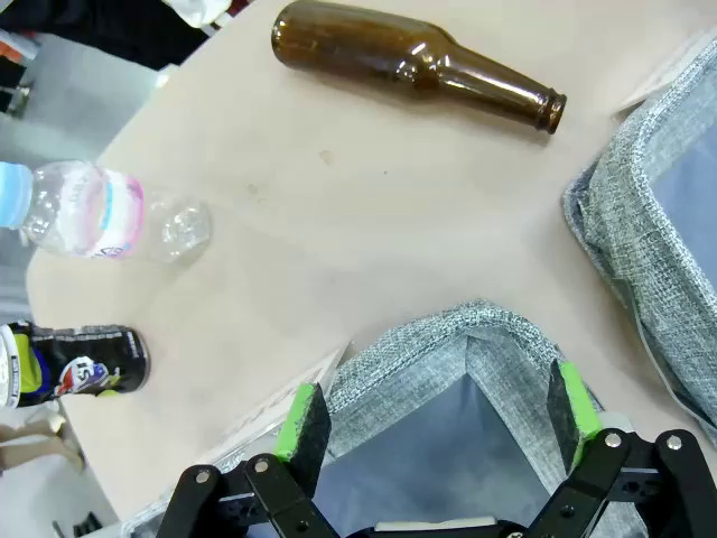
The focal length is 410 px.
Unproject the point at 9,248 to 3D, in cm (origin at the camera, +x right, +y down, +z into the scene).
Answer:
(-171.4, -13.2, 145.4)

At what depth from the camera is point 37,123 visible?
1.748 m

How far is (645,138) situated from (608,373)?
146 mm

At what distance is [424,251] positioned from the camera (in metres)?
0.247

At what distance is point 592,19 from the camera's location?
0.730 feet

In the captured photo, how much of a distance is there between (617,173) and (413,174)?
13.2 centimetres

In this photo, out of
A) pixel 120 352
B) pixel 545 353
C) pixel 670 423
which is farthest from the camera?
pixel 120 352

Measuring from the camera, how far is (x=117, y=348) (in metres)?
0.273

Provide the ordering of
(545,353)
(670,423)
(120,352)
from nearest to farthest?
(545,353)
(670,423)
(120,352)

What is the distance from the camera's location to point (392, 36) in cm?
20.9

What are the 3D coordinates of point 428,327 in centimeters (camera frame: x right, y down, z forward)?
(3.0, 2.2, 17.0)

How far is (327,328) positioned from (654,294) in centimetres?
19.1

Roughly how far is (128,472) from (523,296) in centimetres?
36.5

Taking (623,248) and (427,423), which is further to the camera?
(427,423)

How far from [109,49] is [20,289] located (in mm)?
1112

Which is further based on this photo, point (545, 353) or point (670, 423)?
point (670, 423)

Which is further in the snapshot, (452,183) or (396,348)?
(452,183)

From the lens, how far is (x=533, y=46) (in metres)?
0.235

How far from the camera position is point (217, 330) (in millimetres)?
284

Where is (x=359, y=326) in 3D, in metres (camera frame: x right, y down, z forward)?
(0.000, 0.032, 0.254)

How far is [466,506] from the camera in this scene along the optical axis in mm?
218

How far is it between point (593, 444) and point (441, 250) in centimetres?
16.9

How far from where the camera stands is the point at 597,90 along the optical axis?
8.68 inches
